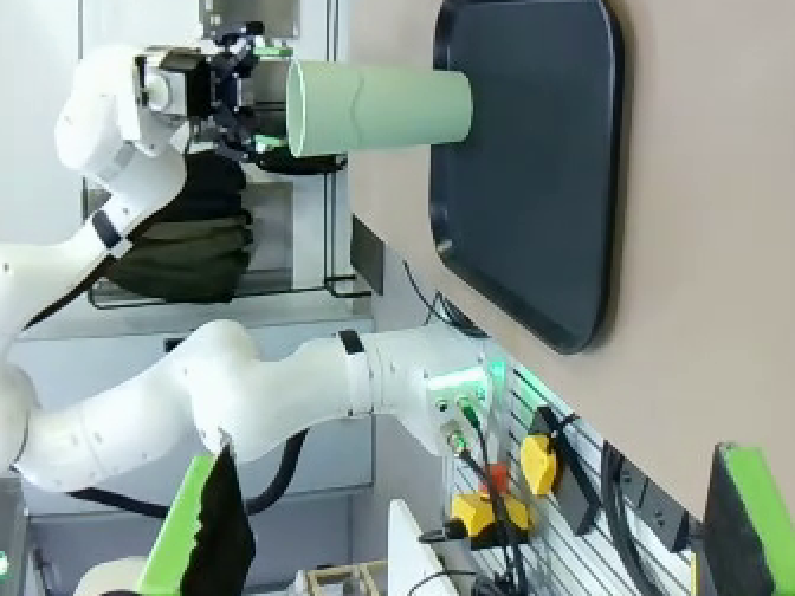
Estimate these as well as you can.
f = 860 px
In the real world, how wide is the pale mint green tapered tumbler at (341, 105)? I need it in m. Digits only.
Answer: 0.071
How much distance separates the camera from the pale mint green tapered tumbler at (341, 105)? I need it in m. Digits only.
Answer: 0.715
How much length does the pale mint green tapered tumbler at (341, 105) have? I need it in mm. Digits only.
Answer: 165
